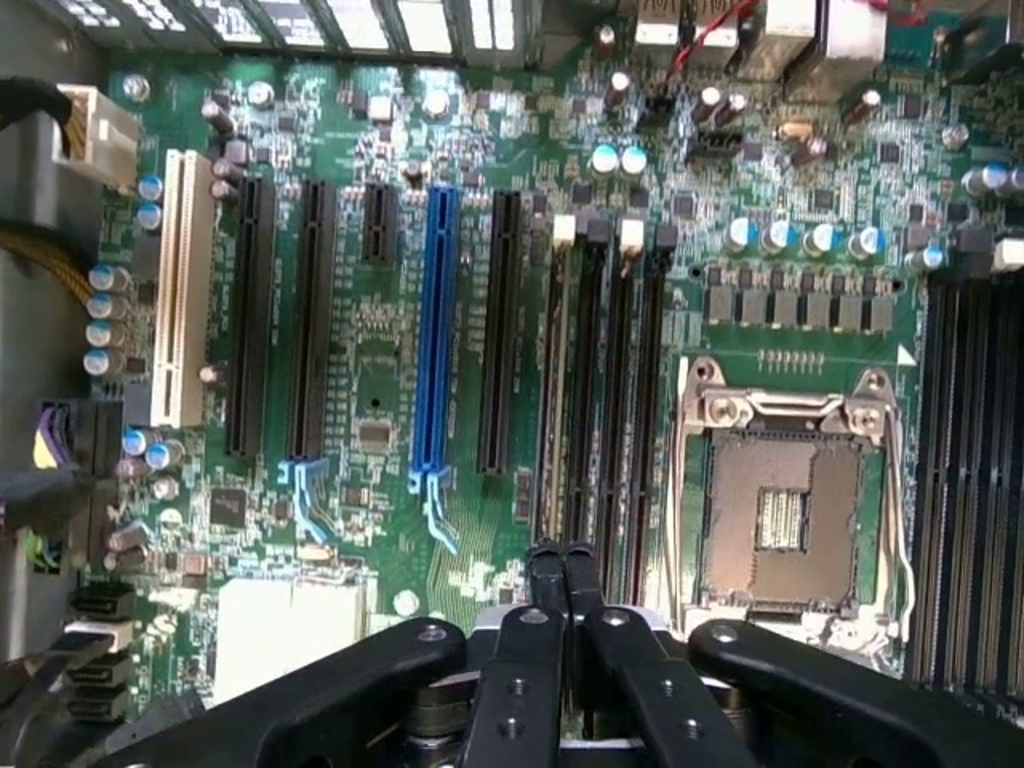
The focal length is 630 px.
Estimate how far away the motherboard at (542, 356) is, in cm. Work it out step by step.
Actual size ≈ 27.2 cm
Edge pixels: (95, 378), (921, 338)
Apparent size = √((921 - 95)² + (378 - 338)²) = 827 px
Distance from the camera = focal length · actual size / apparent size = 630 · 27.2 / 827 = 20.7 cm
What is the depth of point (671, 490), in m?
0.204
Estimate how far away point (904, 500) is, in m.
0.204
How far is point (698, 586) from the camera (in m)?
0.204
